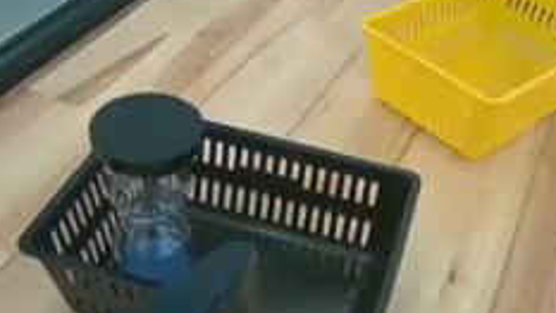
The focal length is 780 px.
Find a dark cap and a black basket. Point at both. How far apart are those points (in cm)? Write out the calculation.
Dark cap: pixel (144, 125), depth: about 31.6 cm
Black basket: pixel (287, 197), depth: about 40.2 cm
Gap across the image: about 6.3 cm
Depth gap = 40.2 - 31.6 = 8.6 cm
Total distance = sqrt(gap across the image^2 + depth gap^2) = sqrt(6.3^2 + 8.6^2) = 10.7 cm
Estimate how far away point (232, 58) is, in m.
0.548
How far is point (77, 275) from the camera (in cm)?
32.9
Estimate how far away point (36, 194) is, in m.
0.422
